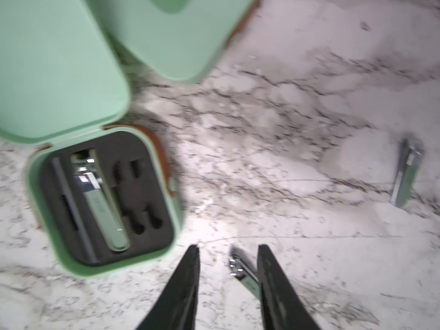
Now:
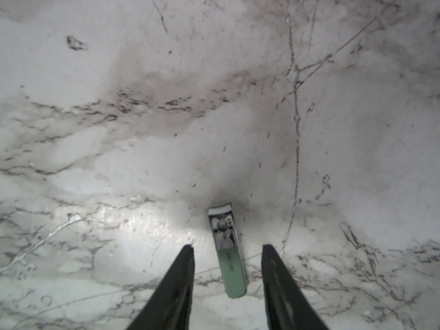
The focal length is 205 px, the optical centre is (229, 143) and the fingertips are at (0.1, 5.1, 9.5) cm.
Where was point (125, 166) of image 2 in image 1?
[363, 102]
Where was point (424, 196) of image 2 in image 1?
out of view
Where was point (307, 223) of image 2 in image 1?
out of view
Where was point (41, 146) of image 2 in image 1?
[323, 78]
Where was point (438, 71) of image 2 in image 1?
out of view
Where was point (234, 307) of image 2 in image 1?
[391, 215]
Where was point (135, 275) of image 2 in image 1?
[340, 173]
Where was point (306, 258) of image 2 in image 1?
out of view
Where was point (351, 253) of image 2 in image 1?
out of view
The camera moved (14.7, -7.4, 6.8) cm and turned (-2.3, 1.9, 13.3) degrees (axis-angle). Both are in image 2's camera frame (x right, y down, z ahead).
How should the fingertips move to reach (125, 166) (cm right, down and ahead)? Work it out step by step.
Same point in image 1: (363, 102)
Lens distortion: small
With the camera's turn undone = (363, 102) rotated by (2.3, -1.9, -13.3) degrees = (341, 66)
Parallax in x = 341 − 125 = 216 px
Pixels from centre = 341 − 229 = 112 px
Depth = (focal length × move right − pixels from centre × move ahead) / parallax = (205 × 14.7 − 112 × 6.8) / 216 = (3013.5 − 761.6) / 216 = 2251.9 / 216 = 10.4 cm
Right of the camera = (x − centre x) × depth / focal length = (125 − 229) × 10.4 / 205 = -5.3 cm
Down from the camera = (y − centre y) × depth / focal length = (166 − 143) × 10.4 / 205 = 1.2 cm
From the fingertips = (right, down, depth) − fingertips = (-5.3, 1.2, 10.4) − (0.1, 5.1, 9.5) = (-5.4, -3.9, 0.9) cm
Would the fingertips close on that exact spot? no
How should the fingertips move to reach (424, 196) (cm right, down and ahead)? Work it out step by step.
Same point in image 1: out of view, so can't triangulate
Depth by eye ≈ 12.1 cm
Right of the camera ≈ 11.6 cm
Down from the camera ≈ 2.9 cm
From the fingertips = (right, down, depth) − fingertips = (11.6, 2.9, 12.1) − (0.1, 5.1, 9.5) = (11.5, -2.2, 2.6) cm
Would the fingertips close on that exact spot? no
